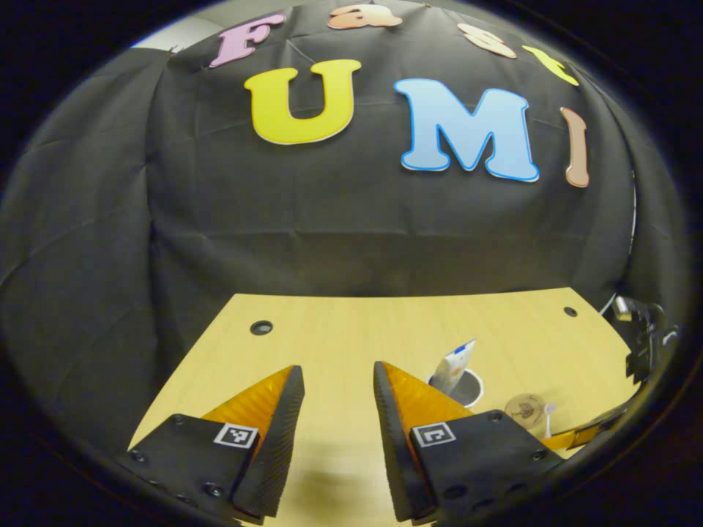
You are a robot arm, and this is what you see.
At what distance from the camera does the toothpaste tube at <455, 362> appear? A rough figure will do.
Depth: 230 mm.

Given pixel <398, 280> and pixel <340, 439>, return the one closer to the camera.
I'd say pixel <340, 439>.

Quick one: pixel <348, 285> or pixel <445, 224>, which is farther out from the camera?
I'd go with pixel <348, 285>.

Find the distance between pixel <402, 123> and the camera. A rough figure will do.
The camera is 476 mm from pixel <402, 123>.

